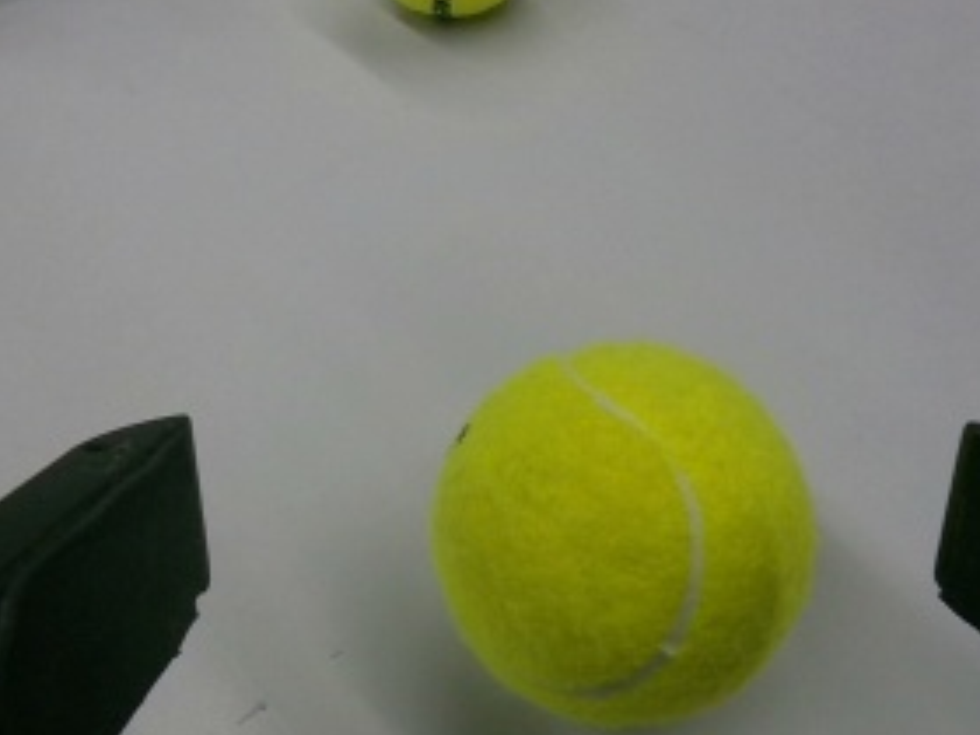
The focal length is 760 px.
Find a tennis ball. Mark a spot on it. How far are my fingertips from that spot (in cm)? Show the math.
Where the fingertips would meet: at (566, 442), depth ≈ 11.2 cm
Tennis ball: at (624, 544), depth ≈ 10.5 cm
Forward = object depth - fingertip depth = 10.5 - 11.2 = -0.7 cm
Right of the fingertips ≈ 0.8 cm
Down from the fingertips ≈ 1.4 cm
Distance = sqrt(forward^2 + right^2 + down^2) = sqrt((-0.7)^2 + 0.8^2 + 1.4^2) = 1.8 cm
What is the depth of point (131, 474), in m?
0.074
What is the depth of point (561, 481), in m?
0.109
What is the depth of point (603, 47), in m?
0.267
